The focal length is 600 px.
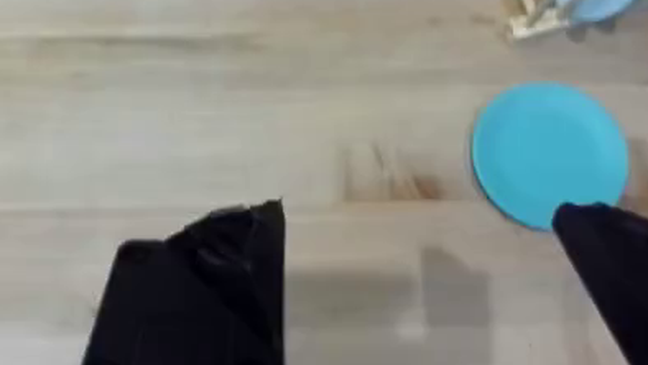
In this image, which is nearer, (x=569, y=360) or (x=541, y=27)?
(x=569, y=360)

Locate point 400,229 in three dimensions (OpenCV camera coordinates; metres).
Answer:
(0.055, 0.034, 0.439)

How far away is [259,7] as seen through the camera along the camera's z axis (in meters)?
0.47

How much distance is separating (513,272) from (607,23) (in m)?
0.22

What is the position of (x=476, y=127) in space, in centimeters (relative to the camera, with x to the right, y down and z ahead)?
(11.3, -4.1, 45.4)

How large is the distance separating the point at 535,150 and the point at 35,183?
0.37 meters

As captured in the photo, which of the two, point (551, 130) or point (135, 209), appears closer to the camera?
point (135, 209)

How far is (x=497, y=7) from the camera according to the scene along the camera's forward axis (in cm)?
48.7

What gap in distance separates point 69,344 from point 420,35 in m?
0.35

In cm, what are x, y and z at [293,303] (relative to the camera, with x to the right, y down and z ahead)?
(-2.2, 8.5, 42.2)

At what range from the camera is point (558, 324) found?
17.09 inches

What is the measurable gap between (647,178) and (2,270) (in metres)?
0.47

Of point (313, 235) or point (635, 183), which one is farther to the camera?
point (635, 183)

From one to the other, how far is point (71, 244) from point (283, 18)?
23.5cm

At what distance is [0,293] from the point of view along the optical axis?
1.333 ft

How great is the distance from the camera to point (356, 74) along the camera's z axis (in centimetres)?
46.5

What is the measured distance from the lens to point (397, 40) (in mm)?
474

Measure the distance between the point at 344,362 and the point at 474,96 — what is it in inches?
8.73

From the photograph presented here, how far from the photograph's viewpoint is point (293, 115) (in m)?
0.45

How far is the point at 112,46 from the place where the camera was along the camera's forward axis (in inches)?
17.93

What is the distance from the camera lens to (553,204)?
447mm
